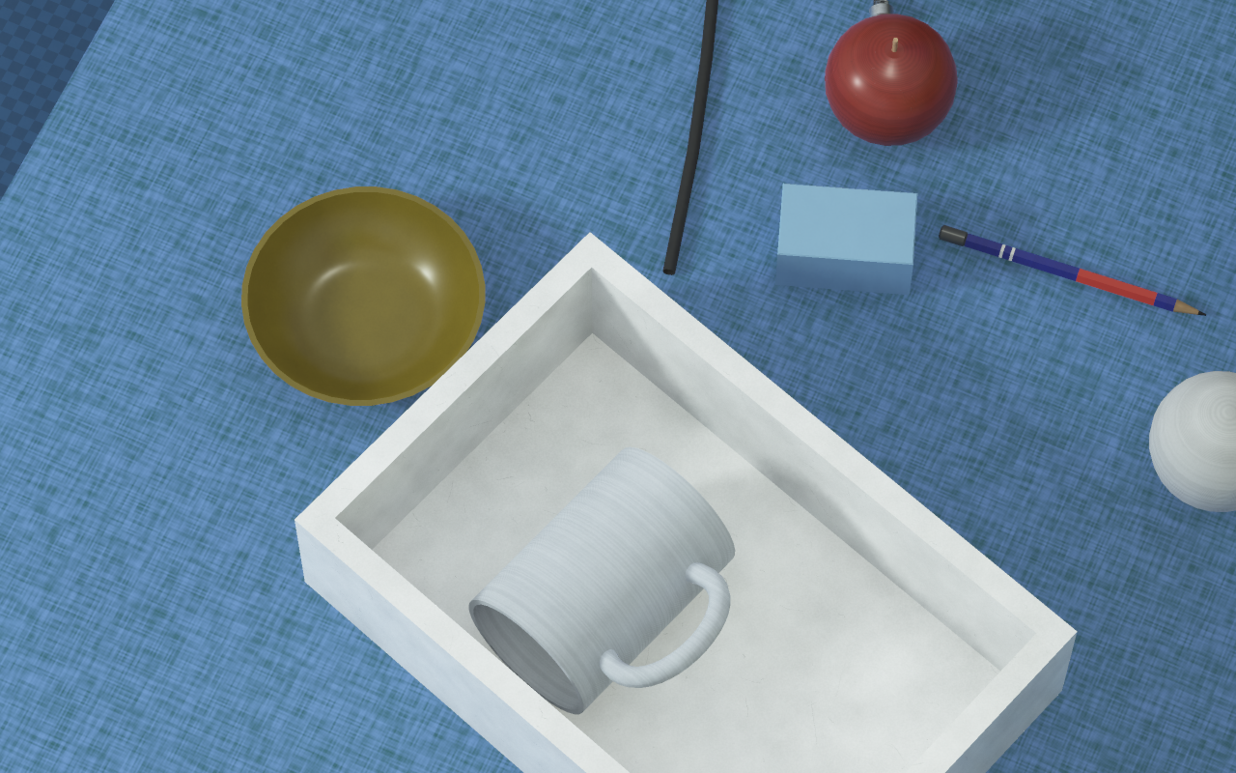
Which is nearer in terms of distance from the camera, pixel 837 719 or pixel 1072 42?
pixel 837 719

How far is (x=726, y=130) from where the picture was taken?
2.20 m

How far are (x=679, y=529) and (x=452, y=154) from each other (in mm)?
266

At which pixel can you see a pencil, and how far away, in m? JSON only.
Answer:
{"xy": [1065, 271], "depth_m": 2.164}

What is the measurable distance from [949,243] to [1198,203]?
12.5cm

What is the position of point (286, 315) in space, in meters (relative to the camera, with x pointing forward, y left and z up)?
(2.151, 0.161, 0.034)

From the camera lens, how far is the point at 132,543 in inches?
83.11

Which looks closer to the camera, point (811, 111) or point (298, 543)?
point (298, 543)

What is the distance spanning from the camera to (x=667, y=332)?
81.82 inches

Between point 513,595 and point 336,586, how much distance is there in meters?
0.10

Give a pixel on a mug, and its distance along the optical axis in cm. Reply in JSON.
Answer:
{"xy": [609, 585], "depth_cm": 202.3}

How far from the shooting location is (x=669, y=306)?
208.0 centimetres

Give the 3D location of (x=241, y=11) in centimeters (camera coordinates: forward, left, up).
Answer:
(223.3, 18.9, 18.9)

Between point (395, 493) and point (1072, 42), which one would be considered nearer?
point (395, 493)

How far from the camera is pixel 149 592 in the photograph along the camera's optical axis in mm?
2100

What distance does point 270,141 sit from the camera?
7.223 ft

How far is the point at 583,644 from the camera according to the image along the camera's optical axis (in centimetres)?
201.7

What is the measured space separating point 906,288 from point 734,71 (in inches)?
5.86

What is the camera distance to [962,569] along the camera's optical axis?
6.642 feet
